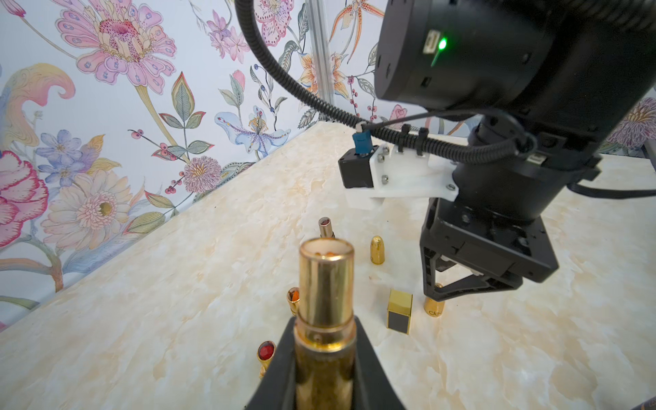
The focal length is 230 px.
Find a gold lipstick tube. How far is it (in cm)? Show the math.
Location: (324, 329)
Opposite edges: (295, 323), (355, 323)
Size in the image = 355 − 295 = 60 px
Physical size ≈ 1.7 cm
Depth = focal length × physical size / size in the image = 230 × 1.7 / 60 = 6.5 cm
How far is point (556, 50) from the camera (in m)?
0.096
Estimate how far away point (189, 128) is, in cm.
49.8
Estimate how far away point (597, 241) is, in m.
0.295
